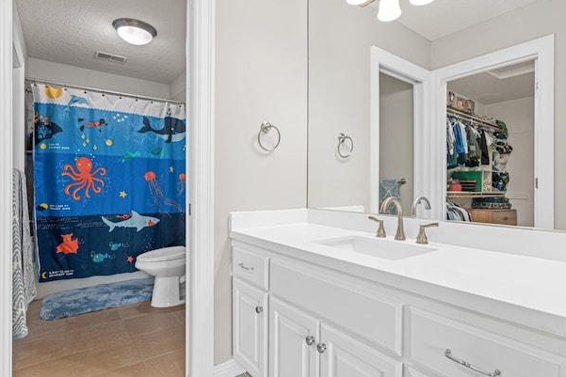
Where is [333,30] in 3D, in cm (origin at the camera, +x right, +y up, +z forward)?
(31, 97, 197)

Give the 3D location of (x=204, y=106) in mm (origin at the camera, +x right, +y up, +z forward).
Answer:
(-397, 417, 1635)

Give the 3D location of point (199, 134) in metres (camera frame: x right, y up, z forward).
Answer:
(-0.42, 0.27, 1.63)

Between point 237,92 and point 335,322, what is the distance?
1254 mm

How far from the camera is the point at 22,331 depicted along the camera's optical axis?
2.06 m

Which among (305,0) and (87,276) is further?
(87,276)

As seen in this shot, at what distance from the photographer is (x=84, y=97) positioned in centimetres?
307

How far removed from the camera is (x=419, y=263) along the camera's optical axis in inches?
41.4

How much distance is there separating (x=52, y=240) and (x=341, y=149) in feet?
9.05

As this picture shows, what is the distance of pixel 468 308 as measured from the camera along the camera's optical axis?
0.77 m

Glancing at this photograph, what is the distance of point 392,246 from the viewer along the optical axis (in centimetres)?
143

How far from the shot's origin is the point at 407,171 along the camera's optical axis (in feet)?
5.10

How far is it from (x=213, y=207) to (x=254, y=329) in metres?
0.63

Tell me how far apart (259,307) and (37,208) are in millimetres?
2504

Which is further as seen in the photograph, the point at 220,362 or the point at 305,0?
the point at 305,0

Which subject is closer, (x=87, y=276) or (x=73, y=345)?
(x=73, y=345)

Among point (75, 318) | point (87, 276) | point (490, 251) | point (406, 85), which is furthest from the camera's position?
point (87, 276)

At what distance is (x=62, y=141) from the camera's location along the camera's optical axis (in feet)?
9.69

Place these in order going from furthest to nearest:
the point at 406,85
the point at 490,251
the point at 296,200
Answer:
the point at 296,200 > the point at 406,85 > the point at 490,251

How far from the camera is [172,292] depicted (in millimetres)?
2900

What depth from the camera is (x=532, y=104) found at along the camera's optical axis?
111 centimetres

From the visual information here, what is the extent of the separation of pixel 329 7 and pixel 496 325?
1911mm

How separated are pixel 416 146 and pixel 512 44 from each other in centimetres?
51
